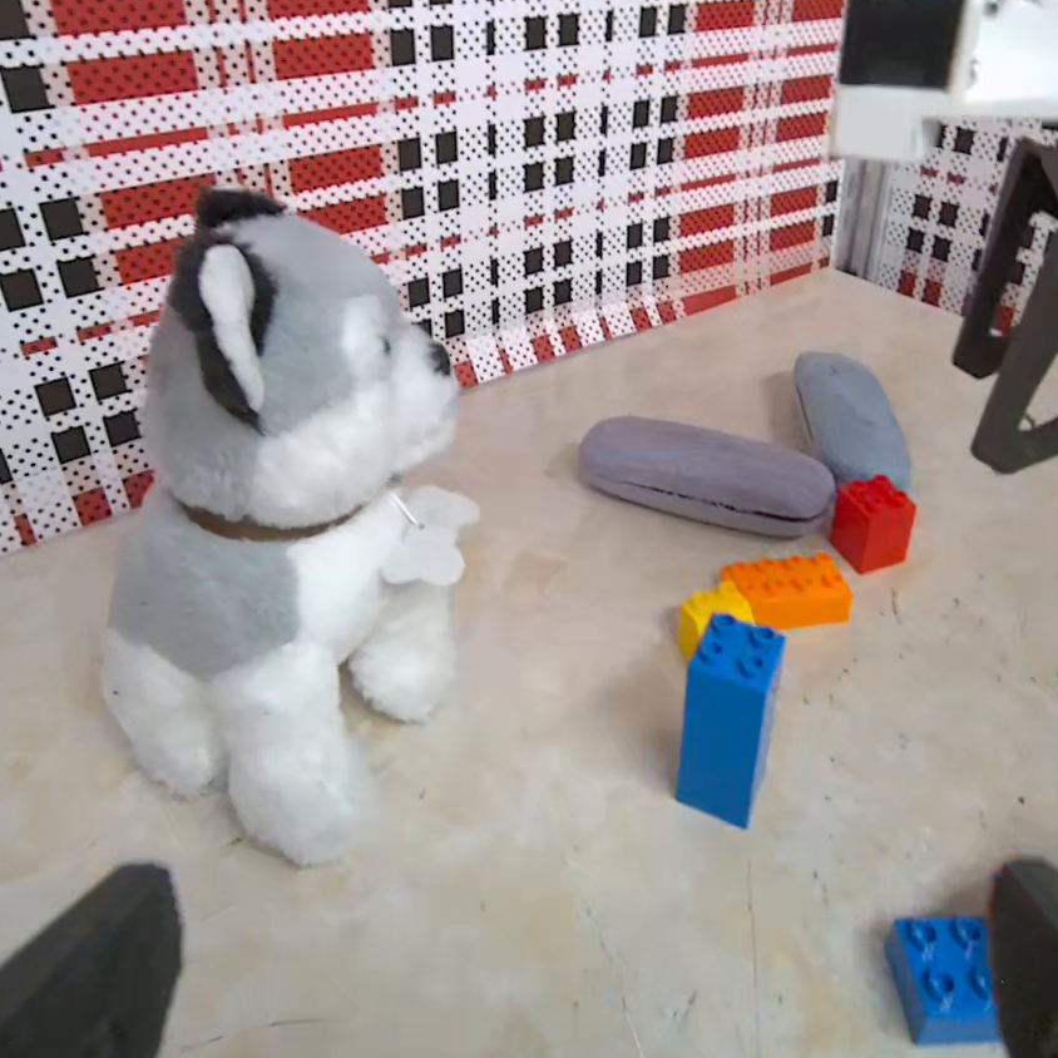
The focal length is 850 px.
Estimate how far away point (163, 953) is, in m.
0.10
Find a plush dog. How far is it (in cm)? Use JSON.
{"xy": [280, 569], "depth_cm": 32.3}
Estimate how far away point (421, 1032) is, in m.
0.29
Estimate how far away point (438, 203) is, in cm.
63.7
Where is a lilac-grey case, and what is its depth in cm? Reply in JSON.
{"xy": [706, 475], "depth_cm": 51.2}
